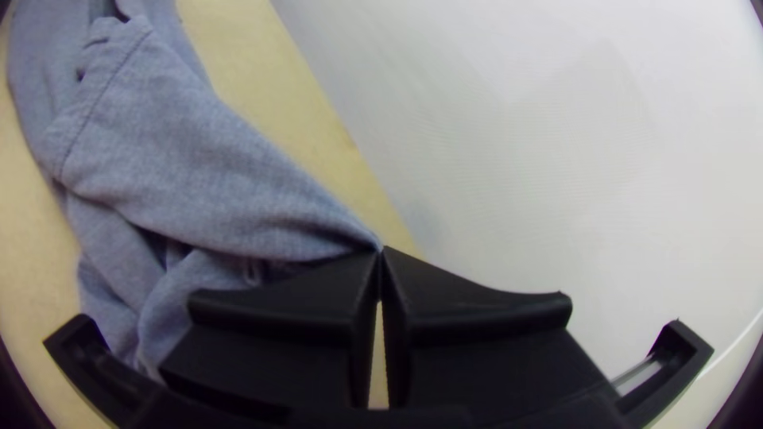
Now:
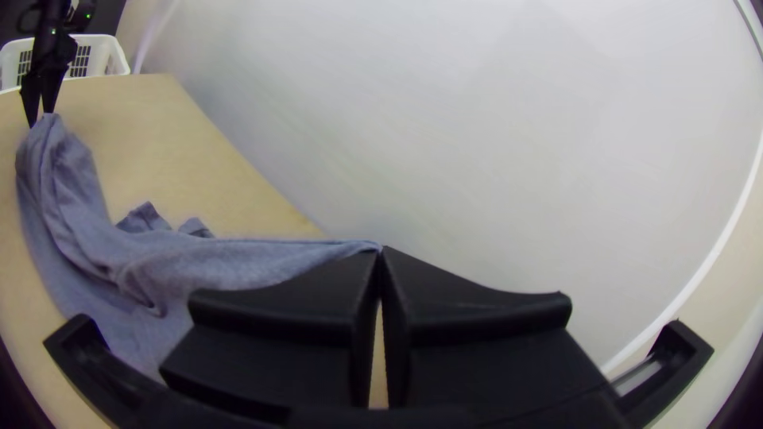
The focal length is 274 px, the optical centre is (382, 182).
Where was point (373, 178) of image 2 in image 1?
[456, 123]
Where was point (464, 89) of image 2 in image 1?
[594, 59]
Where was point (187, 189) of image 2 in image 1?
[210, 44]
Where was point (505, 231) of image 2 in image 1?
[584, 244]
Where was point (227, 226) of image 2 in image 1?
[243, 105]
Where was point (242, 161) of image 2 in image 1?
[293, 49]
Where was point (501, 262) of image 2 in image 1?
[564, 280]
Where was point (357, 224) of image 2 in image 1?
[411, 175]
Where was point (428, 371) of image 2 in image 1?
on the gripper
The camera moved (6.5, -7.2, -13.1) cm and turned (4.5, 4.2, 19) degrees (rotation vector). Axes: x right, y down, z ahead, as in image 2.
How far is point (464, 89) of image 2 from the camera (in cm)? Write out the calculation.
Same point in image 1: (594, 59)
Lens distortion: too large to triangulate
Estimated depth: about 42.4 cm
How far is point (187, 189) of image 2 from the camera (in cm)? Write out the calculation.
Same point in image 1: (210, 44)
Lens distortion: too large to triangulate
Estimated depth: about 35.2 cm
